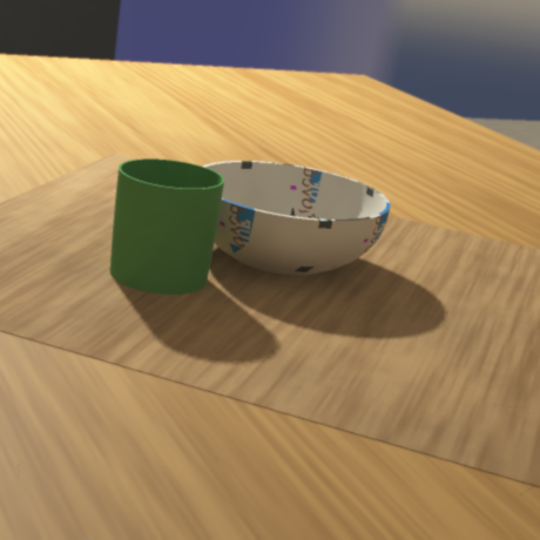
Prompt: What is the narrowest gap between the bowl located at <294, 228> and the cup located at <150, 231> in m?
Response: about 0.004m

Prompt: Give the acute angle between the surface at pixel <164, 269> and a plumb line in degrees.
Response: about 2°

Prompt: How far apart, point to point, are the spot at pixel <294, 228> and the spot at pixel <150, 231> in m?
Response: about 0.072m

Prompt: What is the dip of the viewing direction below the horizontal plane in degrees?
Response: about 19°

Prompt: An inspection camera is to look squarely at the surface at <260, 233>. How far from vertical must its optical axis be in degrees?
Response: about 78°

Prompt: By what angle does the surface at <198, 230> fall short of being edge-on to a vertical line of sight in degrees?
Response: about 1°

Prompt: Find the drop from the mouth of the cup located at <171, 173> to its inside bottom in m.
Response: about 0.045m

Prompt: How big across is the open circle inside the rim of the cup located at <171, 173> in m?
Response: about 0.048m

